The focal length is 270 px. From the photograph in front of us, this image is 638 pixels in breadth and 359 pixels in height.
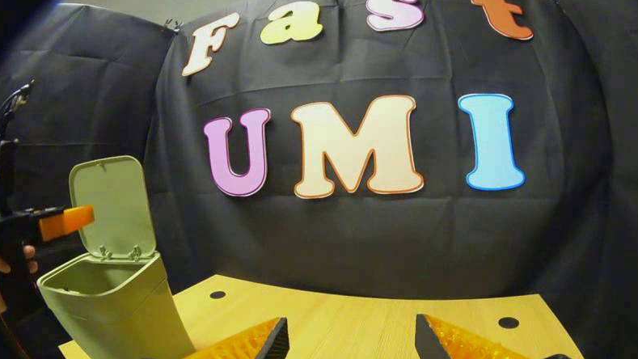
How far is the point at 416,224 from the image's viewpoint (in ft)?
2.321

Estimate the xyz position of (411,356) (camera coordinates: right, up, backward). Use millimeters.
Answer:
(191, -419, -423)

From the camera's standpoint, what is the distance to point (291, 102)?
0.865 m

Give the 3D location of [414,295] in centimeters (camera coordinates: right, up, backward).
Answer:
(29.1, -39.6, -70.7)

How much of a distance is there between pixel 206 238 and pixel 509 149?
3.746 feet

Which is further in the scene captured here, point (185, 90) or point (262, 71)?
point (185, 90)

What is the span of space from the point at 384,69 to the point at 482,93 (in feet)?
0.995

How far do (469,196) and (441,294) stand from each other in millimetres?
348

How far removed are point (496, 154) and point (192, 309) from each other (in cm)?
105.2

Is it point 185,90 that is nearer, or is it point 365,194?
point 365,194

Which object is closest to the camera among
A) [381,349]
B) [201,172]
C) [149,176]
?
[381,349]

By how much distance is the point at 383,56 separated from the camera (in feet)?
2.494

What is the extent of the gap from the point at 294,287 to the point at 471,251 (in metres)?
0.609

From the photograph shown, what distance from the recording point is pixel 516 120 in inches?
23.23

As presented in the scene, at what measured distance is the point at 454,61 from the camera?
2.194 feet

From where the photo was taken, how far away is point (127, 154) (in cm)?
106.5

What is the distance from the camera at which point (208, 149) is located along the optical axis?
1008 mm

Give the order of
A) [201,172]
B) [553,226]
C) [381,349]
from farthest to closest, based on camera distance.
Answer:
[201,172] > [553,226] > [381,349]

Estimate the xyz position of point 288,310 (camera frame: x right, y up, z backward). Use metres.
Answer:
(-0.099, -0.428, -0.690)

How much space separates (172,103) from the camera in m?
1.126

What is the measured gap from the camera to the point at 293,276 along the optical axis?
868 millimetres

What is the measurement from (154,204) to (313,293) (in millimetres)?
955

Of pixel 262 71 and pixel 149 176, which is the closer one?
pixel 262 71
